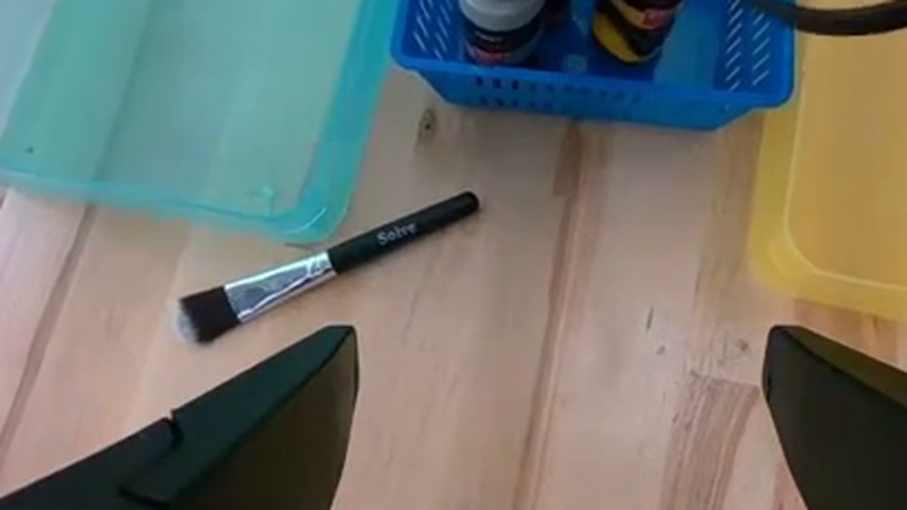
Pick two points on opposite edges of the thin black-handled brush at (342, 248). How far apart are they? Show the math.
Real size ≈ 12.6 cm
Edge pixels: (178, 328), (446, 199)
Apparent size = √((446 − 178)² + (328 − 199)²) = 297 px
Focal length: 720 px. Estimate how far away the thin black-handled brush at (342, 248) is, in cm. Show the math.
Distance from the camera = focal length × real size / apparent size = 720 × 12.6 / 297 = 30.5 cm
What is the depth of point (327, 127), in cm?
32.7
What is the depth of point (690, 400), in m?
0.294
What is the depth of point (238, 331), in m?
0.304
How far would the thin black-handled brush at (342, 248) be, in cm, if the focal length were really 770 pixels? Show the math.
Distance from the camera = focal length × real size / apparent size = 770 × 12.6 / 297 = 32.7 cm
